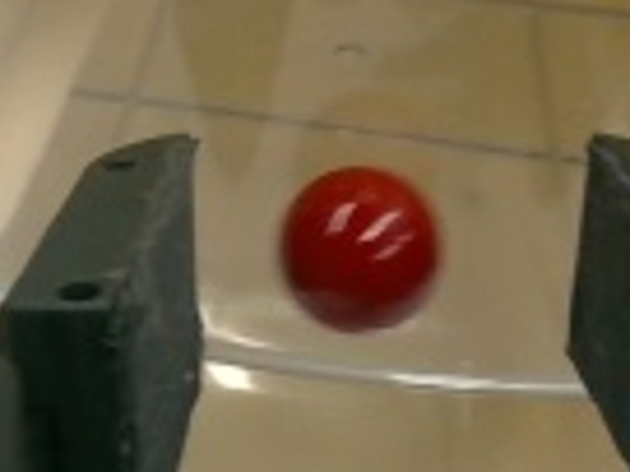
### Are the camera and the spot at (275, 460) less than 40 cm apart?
yes

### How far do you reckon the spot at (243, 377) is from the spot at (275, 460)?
2.4 cm

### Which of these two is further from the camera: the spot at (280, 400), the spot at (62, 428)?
the spot at (280, 400)

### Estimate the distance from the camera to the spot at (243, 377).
24.7 cm

